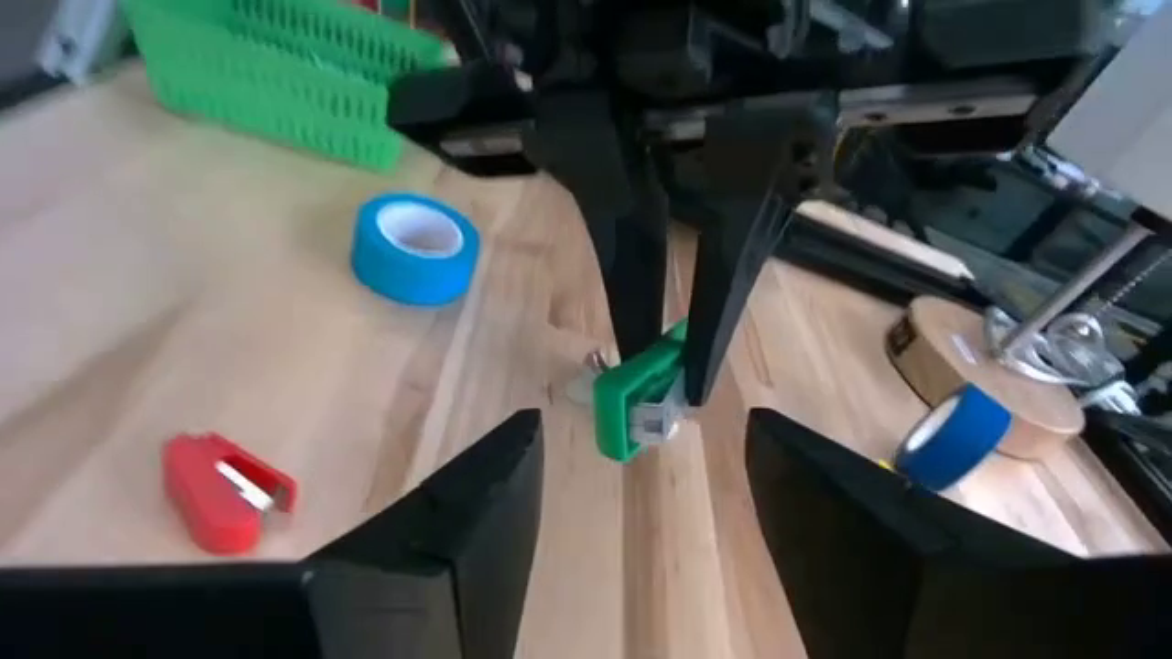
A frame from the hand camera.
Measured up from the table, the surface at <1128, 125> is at 0.20 metres.
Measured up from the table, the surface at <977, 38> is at 0.20 metres.
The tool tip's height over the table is 0.12 metres.
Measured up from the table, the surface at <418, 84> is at 0.12 metres.
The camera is 0.20 metres above the table.
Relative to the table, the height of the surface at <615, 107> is 0.15 metres.
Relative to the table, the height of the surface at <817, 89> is 0.17 metres.
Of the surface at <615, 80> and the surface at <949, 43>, the surface at <615, 80> is lower.
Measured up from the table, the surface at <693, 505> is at 0.00 metres.
